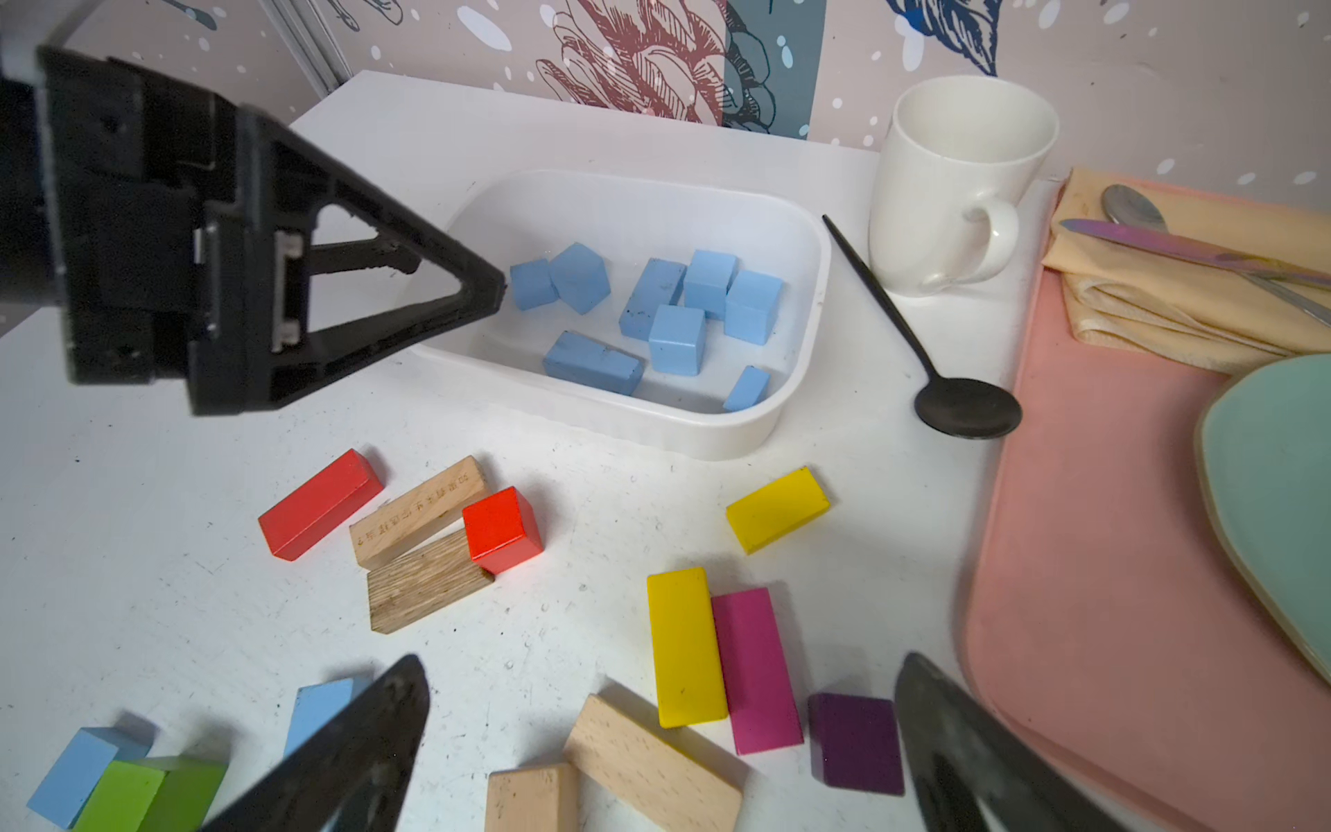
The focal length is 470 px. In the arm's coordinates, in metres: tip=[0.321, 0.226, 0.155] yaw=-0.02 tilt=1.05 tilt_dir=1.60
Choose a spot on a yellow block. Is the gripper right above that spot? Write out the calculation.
Yellow block: at (690, 688)
Where the gripper would land: (685, 712)
Gap right in the picture ≈ 0.002 m
Gap up in the picture ≈ 0.008 m
Picture right, in the arm's axes = (cos(yaw), sin(yaw)) = (cos(-0.02), sin(-0.02)) = (1.000, -0.020)
Picture up, in the arm's axes = (-sin(yaw), cos(yaw)) = (0.020, 1.000)
Move = gap right × picture right + gap up × picture up = 0.002 × (1.000, -0.020) + 0.008 × (0.020, 1.000) = (0.002, 0.008) m
Target = tip + move = (0.321, 0.226) + (0.002, 0.008) = (0.323, 0.234) m
Length of the move = √(0.002² + 0.008²) = 0.008 m
Lined up (within 0.02 m)? 0.008 < 0.02, so yes
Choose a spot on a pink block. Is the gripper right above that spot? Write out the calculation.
Pink block: at (764, 717)
Where the gripper would land: (685, 712)
Gap right in the picture ≈ 0.033 m
Gap up in the picture ≈ -0.001 m
Picture right, in the arm's axes = (cos(yaw), sin(yaw)) = (cos(-0.02), sin(-0.02)) = (1.000, -0.020)
Picture up, in the arm's axes = (-sin(yaw), cos(yaw)) = (0.020, 1.000)
Move = gap right × picture right + gap up × picture up = 0.033 × (1.000, -0.020) + (-0.001) × (0.020, 1.000) = (0.033, -0.002) m
Target = tip + move = (0.321, 0.226) + (0.033, -0.002) = (0.354, 0.224) m
Length of the move = √(0.033² + (-0.002)²) = 0.033 m
Lined up (within 0.02 m)? 0.033 ≥ 0.02, so no
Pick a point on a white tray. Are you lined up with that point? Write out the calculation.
White tray: at (538, 212)
Where the gripper would land: (685, 712)
Gap right in the picture ≈ -0.106 m
Gap up in the picture ≈ 0.303 m
Picture right, in the arm's axes = (cos(yaw), sin(yaw)) = (cos(-0.02), sin(-0.02)) = (1.000, -0.020)
Picture up, in the arm's axes = (-sin(yaw), cos(yaw)) = (0.020, 1.000)
Move = gap right × picture right + gap up × picture up = -0.106 × (1.000, -0.020) + 0.303 × (0.020, 1.000) = (-0.100, 0.305) m
Target = tip + move = (0.321, 0.226) + (-0.100, 0.305) = (0.221, 0.531) m
Length of the move = √((-0.100)² + 0.305²) = 0.321 m
Lined up (within 0.02 m)? 0.321 ≥ 0.02, so no
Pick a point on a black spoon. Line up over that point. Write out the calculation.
Black spoon: at (968, 408)
Where the gripper would land: (685, 712)
Gap right in the picture ≈ 0.157 m
Gap up in the picture ≈ 0.134 m
Picture right, in the arm's axes = (cos(yaw), sin(yaw)) = (cos(-0.02), sin(-0.02)) = (1.000, -0.020)
Picture up, in the arm's axes = (-sin(yaw), cos(yaw)) = (0.020, 1.000)
Move = gap right × picture right + gap up × picture up = 0.157 × (1.000, -0.020) + 0.134 × (0.020, 1.000) = (0.160, 0.131) m
Target = tip + move = (0.321, 0.226) + (0.160, 0.131) = (0.481, 0.357) m
Length of the move = √(0.160² + 0.131²) = 0.207 m
Lined up before moving (within 0.02 m)? 0.207 ≥ 0.02, so no
